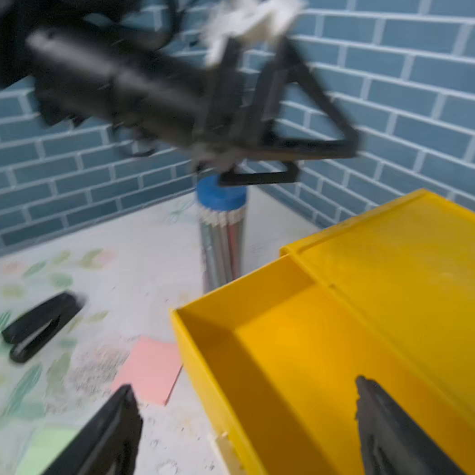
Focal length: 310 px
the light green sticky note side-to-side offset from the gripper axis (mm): left by 220
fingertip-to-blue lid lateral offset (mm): left by 29
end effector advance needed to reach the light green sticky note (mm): 143
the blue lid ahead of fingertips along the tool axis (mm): 279
